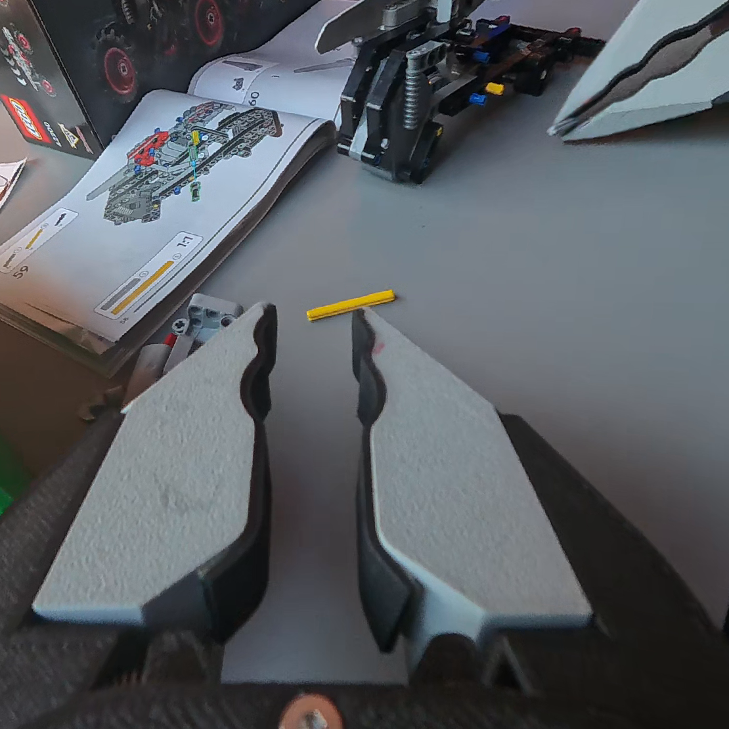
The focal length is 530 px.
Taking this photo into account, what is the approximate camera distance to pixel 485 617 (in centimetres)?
6.5

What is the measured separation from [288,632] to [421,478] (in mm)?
104

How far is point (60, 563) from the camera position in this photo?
0.215 feet

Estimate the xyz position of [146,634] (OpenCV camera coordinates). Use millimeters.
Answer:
(-26, 32, 61)

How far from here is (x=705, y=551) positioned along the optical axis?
0.17 m

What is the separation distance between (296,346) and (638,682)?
0.594 ft

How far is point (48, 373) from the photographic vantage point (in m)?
0.23

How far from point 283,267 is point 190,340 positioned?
0.06 meters

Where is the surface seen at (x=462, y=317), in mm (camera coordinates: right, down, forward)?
(40, -20, 230)

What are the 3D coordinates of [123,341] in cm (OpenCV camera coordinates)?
(-11.2, -1.1, 23.3)

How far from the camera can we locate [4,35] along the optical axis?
27.7 centimetres

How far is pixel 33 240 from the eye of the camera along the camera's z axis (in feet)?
0.92

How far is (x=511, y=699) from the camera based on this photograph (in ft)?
0.18

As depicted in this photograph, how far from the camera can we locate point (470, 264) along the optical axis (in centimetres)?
24.8

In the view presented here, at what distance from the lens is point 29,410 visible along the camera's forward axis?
0.21 metres
